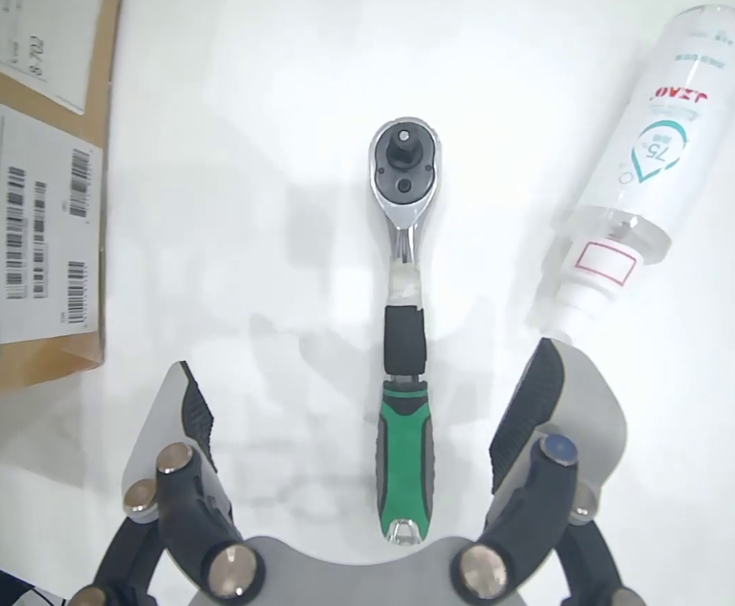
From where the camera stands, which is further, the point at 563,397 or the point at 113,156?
the point at 113,156

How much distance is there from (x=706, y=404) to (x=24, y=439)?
414 mm

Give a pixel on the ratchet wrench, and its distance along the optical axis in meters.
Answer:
(403, 337), 0.155 meters

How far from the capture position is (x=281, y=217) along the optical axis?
0.181 m

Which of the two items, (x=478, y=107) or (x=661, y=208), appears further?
(x=478, y=107)

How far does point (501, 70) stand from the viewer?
0.162m

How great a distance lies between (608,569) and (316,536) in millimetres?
176

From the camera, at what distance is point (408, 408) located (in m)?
0.152

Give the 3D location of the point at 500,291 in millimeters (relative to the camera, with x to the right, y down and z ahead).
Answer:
(66, -4, 170)

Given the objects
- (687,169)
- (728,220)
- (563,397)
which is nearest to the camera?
(563,397)

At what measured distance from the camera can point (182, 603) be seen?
204 millimetres

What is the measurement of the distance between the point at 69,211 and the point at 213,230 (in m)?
0.072

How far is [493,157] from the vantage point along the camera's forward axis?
0.544 ft

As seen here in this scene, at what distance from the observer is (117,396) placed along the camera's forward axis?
0.202 meters

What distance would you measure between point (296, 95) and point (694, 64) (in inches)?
6.75

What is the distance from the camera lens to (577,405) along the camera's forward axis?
0.074 m

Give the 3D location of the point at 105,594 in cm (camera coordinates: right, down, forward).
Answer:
(-5.0, 5.5, 5.7)

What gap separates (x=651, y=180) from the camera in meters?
0.123
